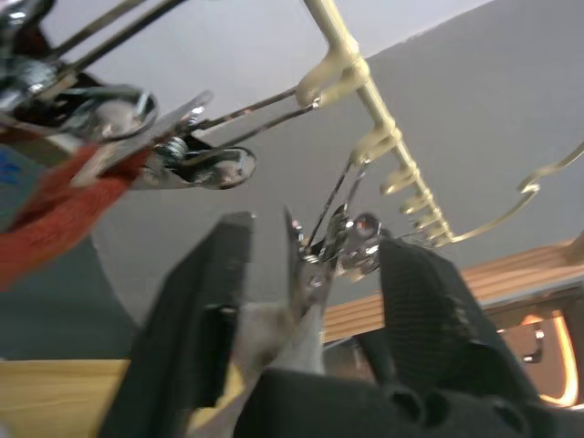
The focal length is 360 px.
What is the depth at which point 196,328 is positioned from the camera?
0.06m

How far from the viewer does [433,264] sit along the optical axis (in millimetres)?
85

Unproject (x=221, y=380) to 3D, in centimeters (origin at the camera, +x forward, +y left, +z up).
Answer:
(6.7, 1.3, -3.0)

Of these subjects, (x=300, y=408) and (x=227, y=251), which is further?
(x=227, y=251)

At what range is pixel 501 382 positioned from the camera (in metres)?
0.06

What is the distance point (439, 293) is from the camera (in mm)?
76

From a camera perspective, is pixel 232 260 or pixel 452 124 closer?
pixel 232 260

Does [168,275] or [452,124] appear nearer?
[168,275]

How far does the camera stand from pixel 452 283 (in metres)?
0.08

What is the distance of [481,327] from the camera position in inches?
2.69

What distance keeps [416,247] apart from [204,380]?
0.06 metres

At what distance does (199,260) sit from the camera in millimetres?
77

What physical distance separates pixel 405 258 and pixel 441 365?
0.03 metres

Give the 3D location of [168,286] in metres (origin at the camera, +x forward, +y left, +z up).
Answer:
(0.071, 0.025, -0.013)

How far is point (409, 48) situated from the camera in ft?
2.40

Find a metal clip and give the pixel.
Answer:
(314,255)

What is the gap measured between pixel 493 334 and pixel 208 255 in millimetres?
58
